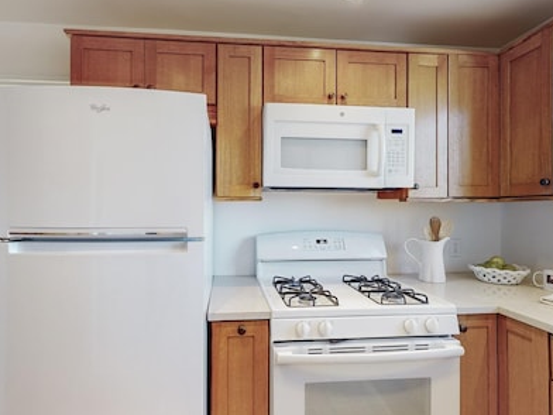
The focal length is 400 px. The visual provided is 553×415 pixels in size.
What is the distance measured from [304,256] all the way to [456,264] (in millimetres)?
999

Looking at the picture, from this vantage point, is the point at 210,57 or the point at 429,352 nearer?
the point at 429,352

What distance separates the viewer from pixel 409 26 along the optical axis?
222 centimetres

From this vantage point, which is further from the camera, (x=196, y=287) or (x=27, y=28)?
(x=27, y=28)

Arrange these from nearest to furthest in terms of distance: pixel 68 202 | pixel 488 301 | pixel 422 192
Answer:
pixel 68 202 → pixel 488 301 → pixel 422 192

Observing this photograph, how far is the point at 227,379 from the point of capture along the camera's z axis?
160 cm

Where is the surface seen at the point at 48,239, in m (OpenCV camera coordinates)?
(-0.78, 0.11, 1.42)

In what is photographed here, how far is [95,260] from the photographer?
1.42 metres

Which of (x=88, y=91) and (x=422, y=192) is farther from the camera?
(x=422, y=192)

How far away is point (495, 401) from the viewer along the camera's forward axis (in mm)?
1705

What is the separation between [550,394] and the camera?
4.70 ft

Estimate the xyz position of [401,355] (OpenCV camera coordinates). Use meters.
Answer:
(0.49, 0.57, 1.55)

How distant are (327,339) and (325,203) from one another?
95 cm

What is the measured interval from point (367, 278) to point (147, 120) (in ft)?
4.52

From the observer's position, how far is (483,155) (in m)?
2.11

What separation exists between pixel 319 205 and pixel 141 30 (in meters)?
1.43

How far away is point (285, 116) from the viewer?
190cm

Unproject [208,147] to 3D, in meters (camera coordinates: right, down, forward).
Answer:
(-0.29, -0.26, 1.74)

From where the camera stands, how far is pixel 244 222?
2.33 m

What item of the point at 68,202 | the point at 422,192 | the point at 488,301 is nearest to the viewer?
the point at 68,202

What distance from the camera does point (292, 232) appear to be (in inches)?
90.9

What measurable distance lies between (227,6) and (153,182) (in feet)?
3.63

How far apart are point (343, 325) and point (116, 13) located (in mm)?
1915
